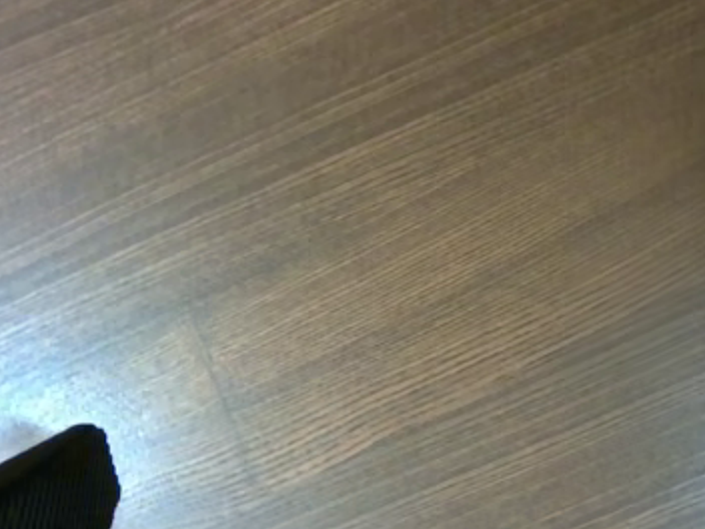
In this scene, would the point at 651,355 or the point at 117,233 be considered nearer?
the point at 651,355

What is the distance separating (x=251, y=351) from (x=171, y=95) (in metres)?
0.14

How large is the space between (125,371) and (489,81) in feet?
0.78

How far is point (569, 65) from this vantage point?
0.31 meters

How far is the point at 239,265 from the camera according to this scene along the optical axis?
1.119 feet

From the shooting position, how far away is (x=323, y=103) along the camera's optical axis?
333 mm

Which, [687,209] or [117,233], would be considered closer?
[687,209]

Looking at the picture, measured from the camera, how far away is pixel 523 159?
0.32 m

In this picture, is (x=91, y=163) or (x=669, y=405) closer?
(x=669, y=405)

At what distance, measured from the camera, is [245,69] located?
0.34 m

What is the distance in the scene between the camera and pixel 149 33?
34.9 centimetres

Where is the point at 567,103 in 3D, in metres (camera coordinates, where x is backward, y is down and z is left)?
(-0.311, -0.081, -0.108)

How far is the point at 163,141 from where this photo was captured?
348 millimetres

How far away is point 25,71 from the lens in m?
0.36

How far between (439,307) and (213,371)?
0.12 m

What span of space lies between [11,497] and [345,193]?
0.26 metres

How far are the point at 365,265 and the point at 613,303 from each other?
12.4cm

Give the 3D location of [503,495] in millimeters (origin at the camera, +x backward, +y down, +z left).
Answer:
(-319, 113, -75)

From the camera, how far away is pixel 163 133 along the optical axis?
348mm

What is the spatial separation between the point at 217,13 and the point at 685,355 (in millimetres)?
295

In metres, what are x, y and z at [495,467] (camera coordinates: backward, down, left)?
(-0.319, 0.100, -0.071)

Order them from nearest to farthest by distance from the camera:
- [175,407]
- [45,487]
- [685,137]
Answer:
[45,487] < [685,137] < [175,407]

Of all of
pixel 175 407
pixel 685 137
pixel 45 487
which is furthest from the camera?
pixel 175 407
